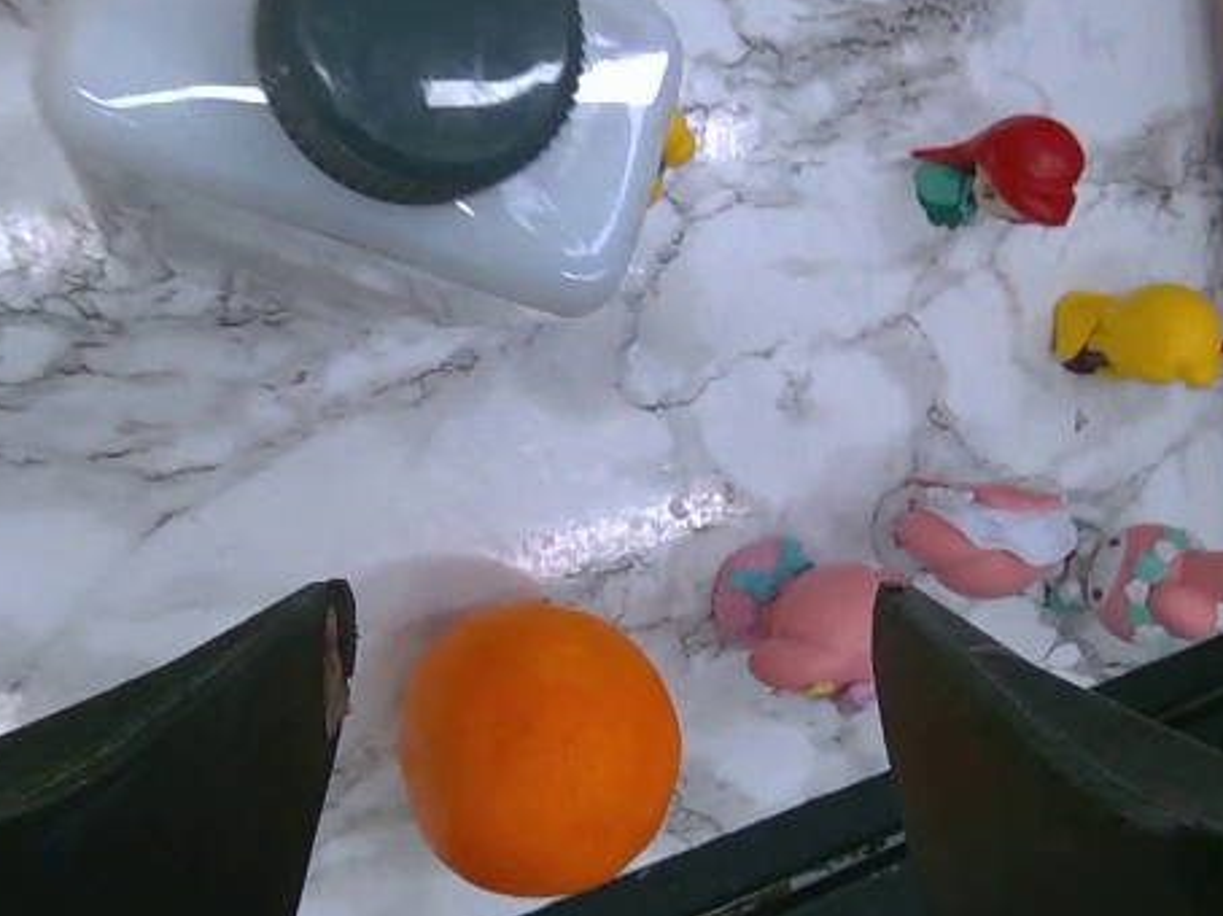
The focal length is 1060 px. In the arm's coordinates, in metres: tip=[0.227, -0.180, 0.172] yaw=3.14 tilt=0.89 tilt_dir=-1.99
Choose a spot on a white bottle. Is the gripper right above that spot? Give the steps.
White bottle: at (351, 79)
Spot straight below the gripper: (376, 499)
Error right in the image ~ -0.037 m
Error up in the image ~ 0.063 m
Image right, in the arm's axes = (cos(yaw), sin(yaw)) = (cos(3.14), sin(3.14)) = (-1.000, 0.002)
Image up, in the arm's axes = (-sin(yaw), cos(yaw)) = (-0.002, -1.000)
Move = error right * image right + error up * image up = -0.037 * (-1.000, 0.002) + 0.063 * (-0.002, -1.000) = (0.037, -0.063) m
Goal = tip + move = (0.227, -0.180) + (0.037, -0.063) = (0.264, -0.243) m
Distance to move = sqrt(0.037**2 + (-0.063)**2) = 0.073 m
Lined up (within 0.02 m)? 0.073 >= 0.02, so no
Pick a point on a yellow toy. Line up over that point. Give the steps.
Yellow toy: at (1151, 335)
Spot straight below the gripper: (376, 499)
Error right in the image ~ 0.250 m
Error up in the image ~ 0.047 m
Image right, in the arm's axes = (cos(yaw), sin(yaw)) = (cos(3.14), sin(3.14)) = (-1.000, 0.002)
Image up, in the arm's axes = (-sin(yaw), cos(yaw)) = (-0.002, -1.000)
Move = error right * image right + error up * image up = 0.250 * (-1.000, 0.002) + 0.047 * (-0.002, -1.000) = (-0.250, -0.046) m
Goal = tip + move = (0.227, -0.180) + (-0.250, -0.046) = (-0.023, -0.226) m
Distance to move = sqrt((-0.250)**2 + (-0.046)**2) = 0.254 m
Lined up before the move (within 0.02 m)? 0.254 >= 0.02, so no
